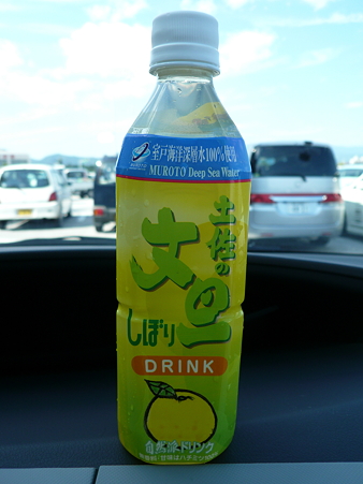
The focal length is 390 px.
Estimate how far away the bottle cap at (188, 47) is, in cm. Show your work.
Edge pixels: (151, 43), (218, 43)
Real span ≈ 3.1 cm
Span in pixels = 218 - 151 = 67 px
Distance from the camera = focal length × real span / span in pixels = 390 × 3.1 / 67 = 18.0 cm
